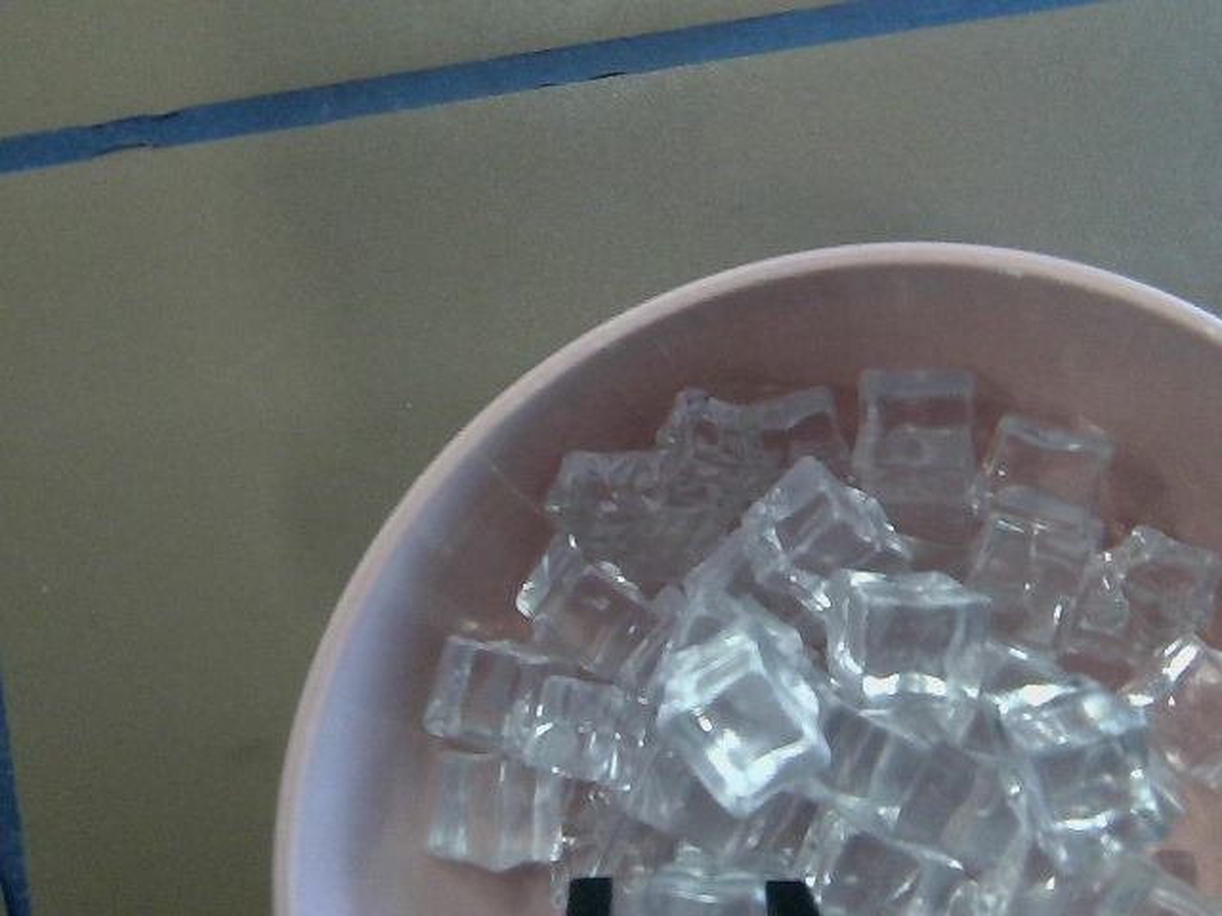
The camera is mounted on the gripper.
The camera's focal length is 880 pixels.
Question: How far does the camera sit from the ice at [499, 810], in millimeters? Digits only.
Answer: 188

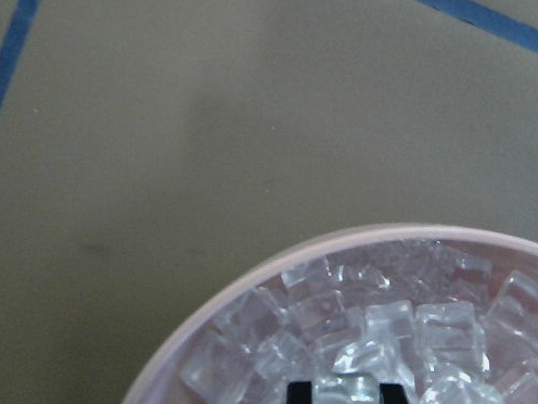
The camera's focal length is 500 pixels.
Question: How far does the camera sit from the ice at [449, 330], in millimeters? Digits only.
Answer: 192

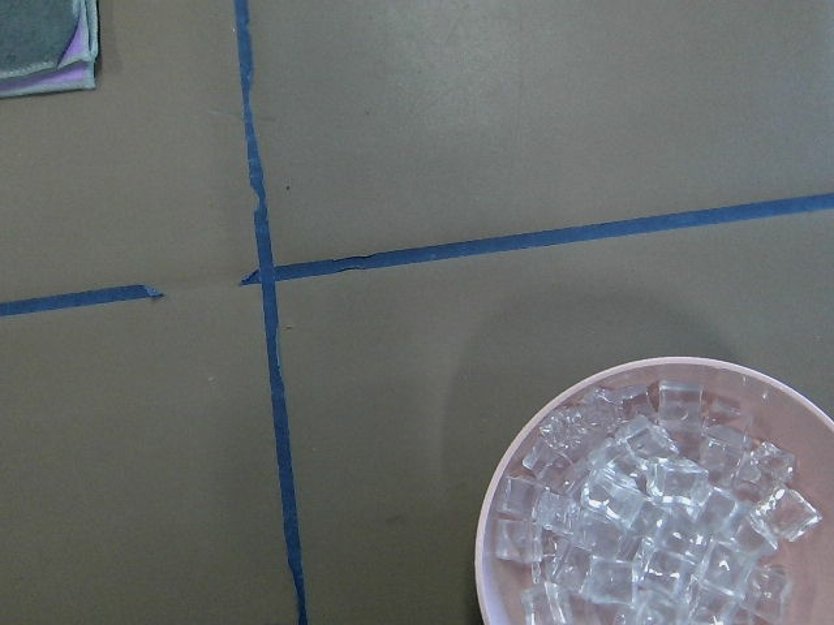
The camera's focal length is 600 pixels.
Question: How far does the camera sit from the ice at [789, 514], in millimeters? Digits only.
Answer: 332

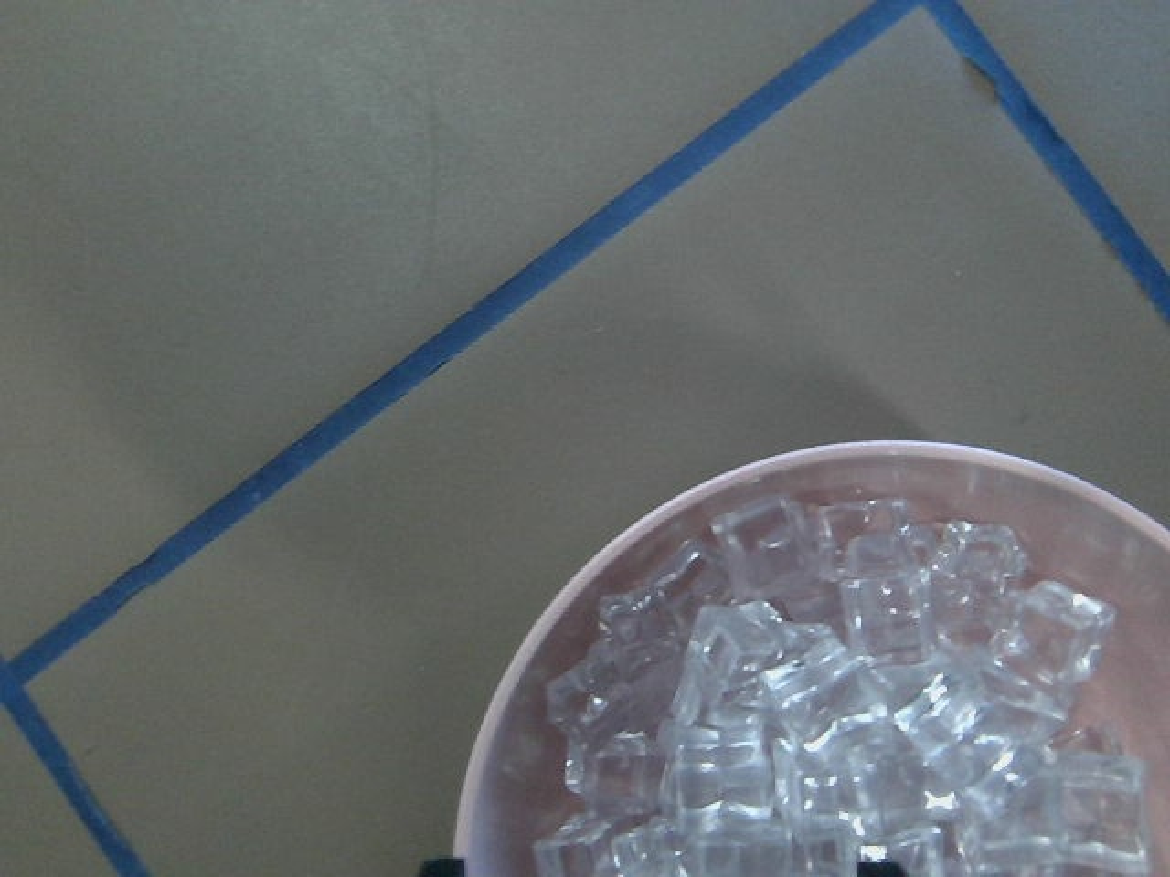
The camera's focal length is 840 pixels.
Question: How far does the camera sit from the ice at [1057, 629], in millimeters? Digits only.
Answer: 233

